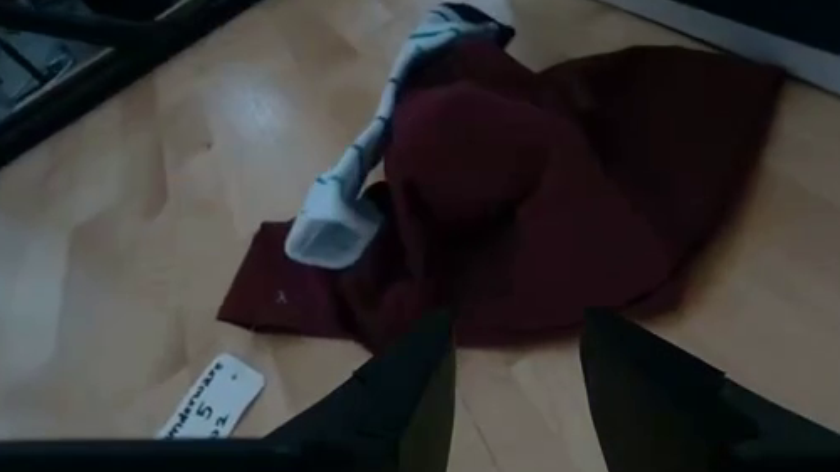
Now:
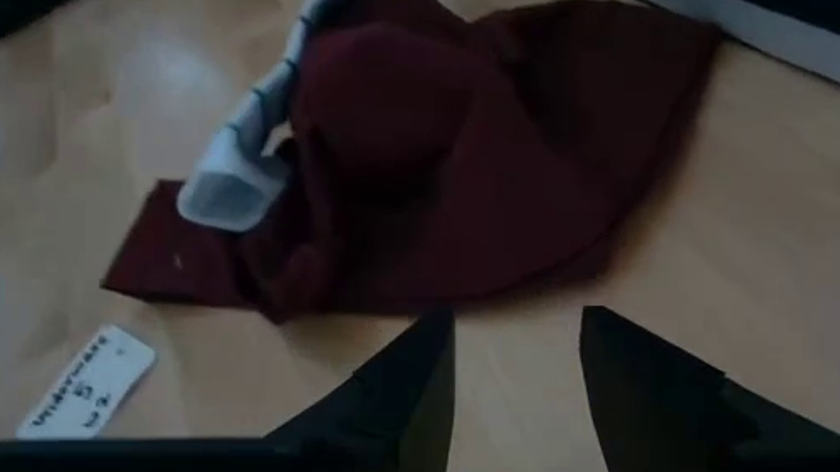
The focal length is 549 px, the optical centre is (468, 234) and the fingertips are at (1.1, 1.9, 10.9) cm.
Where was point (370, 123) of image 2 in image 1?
[456, 173]
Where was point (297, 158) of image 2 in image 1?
[392, 206]
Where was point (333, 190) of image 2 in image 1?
[424, 233]
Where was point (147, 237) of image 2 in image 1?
[255, 274]
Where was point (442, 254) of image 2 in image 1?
[525, 290]
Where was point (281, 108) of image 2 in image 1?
[373, 158]
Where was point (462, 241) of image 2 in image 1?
[543, 278]
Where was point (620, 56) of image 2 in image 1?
[685, 100]
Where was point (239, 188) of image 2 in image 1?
[339, 232]
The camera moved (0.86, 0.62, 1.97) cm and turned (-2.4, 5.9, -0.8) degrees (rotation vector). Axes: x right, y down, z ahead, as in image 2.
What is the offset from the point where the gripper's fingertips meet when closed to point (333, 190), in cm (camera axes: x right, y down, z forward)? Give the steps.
Same point in image 1: (424, 233)
Lens distortion: small
Corrected for the turn = (424, 233) rotated by (2.4, -5.9, 0.8) degrees = (367, 209)
Shift in x = 367 - 333 = 34 px
Pixels from centre = 367 - 468 = -101 px
Depth = (focal length * move right - pixels from centre * move ahead) / shift = (549 * 0.86 - (-101) * 1.97) / 34 = (472.14 - (-198.97)) / 34 = 671.11 / 34 = 19.7 cm
Right of the camera = (x - centre x) * depth / focal length = (333 - 468) * 19.7 / 549 = -4.8 cm
Down from the camera = (y - centre y) * depth / focal length = (190 - 234) * 19.7 / 549 = -1.6 cm
Offset = (right, down, depth) - fingertips = (-4.8, -1.6, 19.7) - (1.1, 1.9, 10.9) = (-5.9, -3.5, 8.8) cm
Between the fingers? no
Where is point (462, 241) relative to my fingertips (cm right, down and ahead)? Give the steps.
Same point in image 1: (543, 278)
Lens distortion: small
Corrected for the turn = (543, 278) rotated by (2.4, -5.9, 0.8) degrees = (485, 255)
Shift in x = 485 - 462 = 23 px
Pixels from centre = 485 - 468 = 17 px
Depth = (focal length * move right - pixels from centre * move ahead) / shift = (549 * 0.86 - 17 * 1.97) / 23 = (472.14 - 33.49) / 23 = 438.65 / 23 = 19.1 cm
Right of the camera = (x - centre x) * depth / focal length = (462 - 468) * 19.1 / 549 = -0.2 cm
Down from the camera = (y - centre y) * depth / focal length = (241 - 234) * 19.1 / 549 = 0.2 cm
Offset = (right, down, depth) - fingertips = (-0.2, 0.2, 19.1) - (1.1, 1.9, 10.9) = (-1.3, -1.7, 8.2) cm
Between the fingers? no
